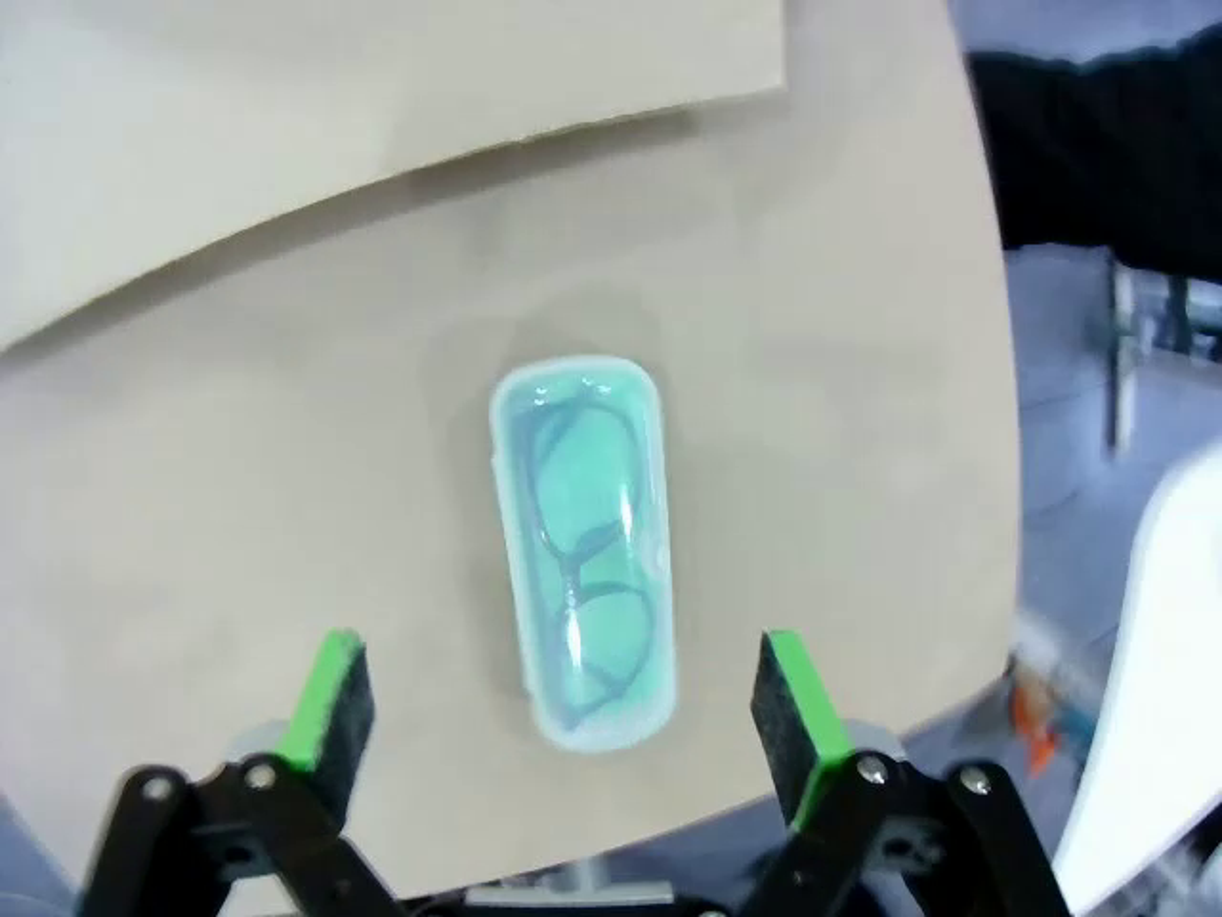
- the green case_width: 62 millimetres
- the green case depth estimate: 254 millimetres
